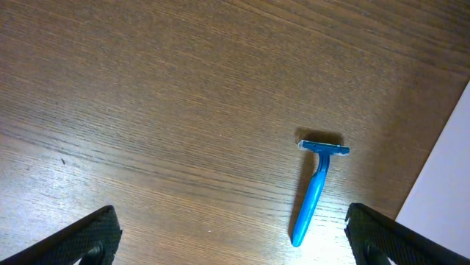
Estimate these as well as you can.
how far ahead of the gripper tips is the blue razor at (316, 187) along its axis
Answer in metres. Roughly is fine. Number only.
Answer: 0.10
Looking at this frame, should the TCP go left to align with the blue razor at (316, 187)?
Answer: No
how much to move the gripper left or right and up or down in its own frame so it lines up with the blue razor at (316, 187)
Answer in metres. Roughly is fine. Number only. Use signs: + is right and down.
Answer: (0.07, 0.06)
